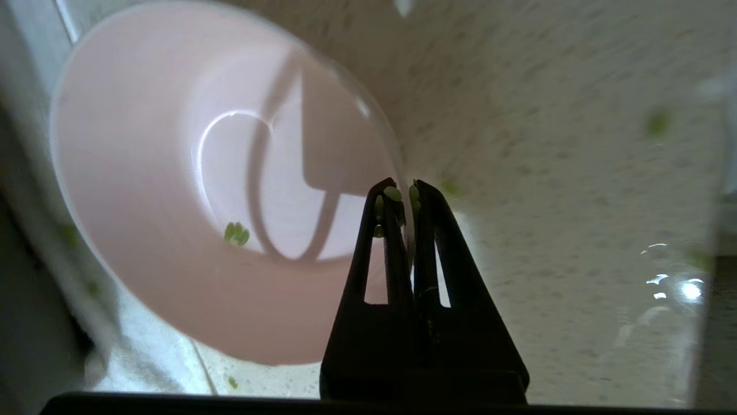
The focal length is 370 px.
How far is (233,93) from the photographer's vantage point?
0.15 m

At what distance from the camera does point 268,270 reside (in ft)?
0.59

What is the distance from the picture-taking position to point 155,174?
16.0 cm

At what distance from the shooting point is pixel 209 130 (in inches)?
6.25

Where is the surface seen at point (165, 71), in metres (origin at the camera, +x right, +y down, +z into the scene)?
(-0.075, -0.050, 0.136)

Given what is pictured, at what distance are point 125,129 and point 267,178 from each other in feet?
0.19

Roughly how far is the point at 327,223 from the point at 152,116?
8.3 cm

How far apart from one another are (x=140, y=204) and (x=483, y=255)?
0.484 feet

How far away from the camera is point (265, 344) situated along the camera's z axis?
0.523 ft

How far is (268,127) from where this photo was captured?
15.3 cm

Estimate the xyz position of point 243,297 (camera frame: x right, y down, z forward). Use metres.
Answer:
(-0.059, 0.041, 0.172)

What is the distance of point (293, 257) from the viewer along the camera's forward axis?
0.18 meters

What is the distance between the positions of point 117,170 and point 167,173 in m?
0.02

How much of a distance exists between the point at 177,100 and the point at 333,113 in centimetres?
6.3

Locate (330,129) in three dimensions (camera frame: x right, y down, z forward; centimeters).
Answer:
(-1.6, -3.1, 14.8)

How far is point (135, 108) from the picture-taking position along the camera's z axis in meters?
0.14

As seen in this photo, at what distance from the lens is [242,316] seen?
6.57 inches

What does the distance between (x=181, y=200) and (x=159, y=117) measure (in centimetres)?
3.9
